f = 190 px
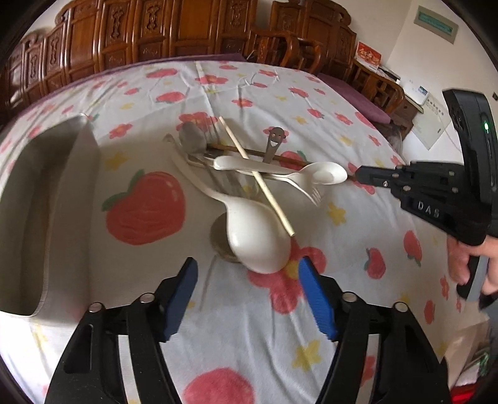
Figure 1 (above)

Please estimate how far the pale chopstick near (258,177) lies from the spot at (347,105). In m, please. 0.434
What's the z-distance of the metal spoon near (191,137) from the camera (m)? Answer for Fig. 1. 0.186
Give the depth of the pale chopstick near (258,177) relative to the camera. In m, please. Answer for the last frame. 0.170
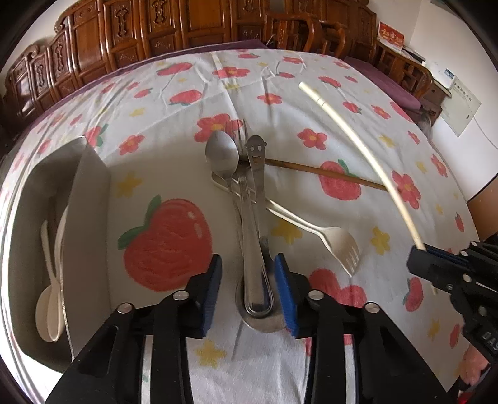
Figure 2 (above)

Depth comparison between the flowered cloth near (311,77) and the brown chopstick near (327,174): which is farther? flowered cloth
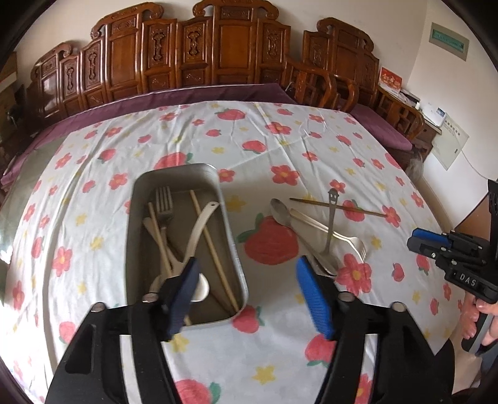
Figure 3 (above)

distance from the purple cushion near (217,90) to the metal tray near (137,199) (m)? 0.922
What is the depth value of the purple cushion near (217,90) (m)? 0.892
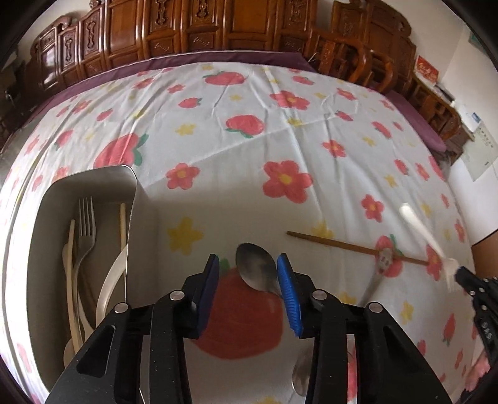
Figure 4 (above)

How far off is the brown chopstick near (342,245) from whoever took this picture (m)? 0.167
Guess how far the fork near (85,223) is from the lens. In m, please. 0.144
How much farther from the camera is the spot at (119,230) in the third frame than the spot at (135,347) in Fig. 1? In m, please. 0.202
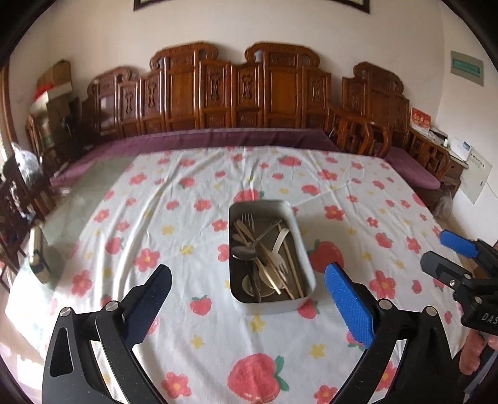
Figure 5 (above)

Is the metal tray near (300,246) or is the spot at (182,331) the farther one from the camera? metal tray near (300,246)
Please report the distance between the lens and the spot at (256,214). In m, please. 0.406
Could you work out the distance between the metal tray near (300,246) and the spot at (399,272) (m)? 0.246
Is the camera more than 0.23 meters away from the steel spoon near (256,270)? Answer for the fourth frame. no
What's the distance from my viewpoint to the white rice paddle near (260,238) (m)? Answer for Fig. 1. 0.133
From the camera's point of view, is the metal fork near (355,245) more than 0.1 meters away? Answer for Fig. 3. yes
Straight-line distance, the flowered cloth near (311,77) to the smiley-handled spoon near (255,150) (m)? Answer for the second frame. 0.270
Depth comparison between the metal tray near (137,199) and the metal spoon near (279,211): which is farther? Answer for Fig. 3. metal spoon
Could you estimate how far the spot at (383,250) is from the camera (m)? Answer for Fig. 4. 0.164
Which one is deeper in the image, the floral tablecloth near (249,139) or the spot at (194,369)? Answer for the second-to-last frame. floral tablecloth near (249,139)
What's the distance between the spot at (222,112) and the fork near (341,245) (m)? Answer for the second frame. 0.204
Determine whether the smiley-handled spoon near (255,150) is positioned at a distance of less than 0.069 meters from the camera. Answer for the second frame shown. no
